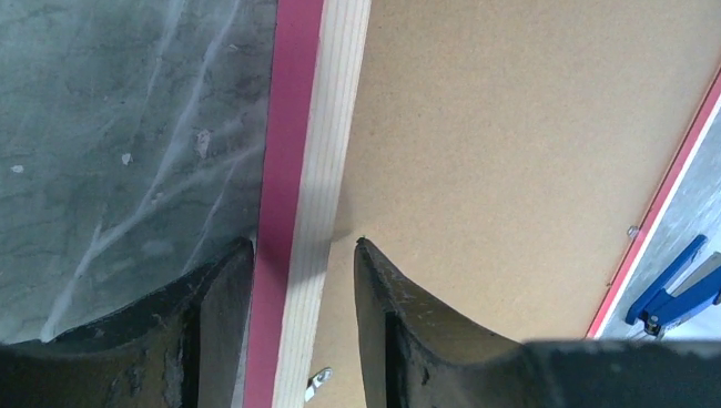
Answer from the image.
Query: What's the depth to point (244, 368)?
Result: 171 millimeters from the camera.
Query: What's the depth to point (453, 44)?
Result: 155 millimeters from the camera.
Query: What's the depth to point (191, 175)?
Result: 126 millimeters from the camera.
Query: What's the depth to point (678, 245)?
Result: 556 millimeters from the camera.
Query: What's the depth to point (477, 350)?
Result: 68 millimeters from the camera.
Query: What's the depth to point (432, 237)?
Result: 199 millimeters from the camera.
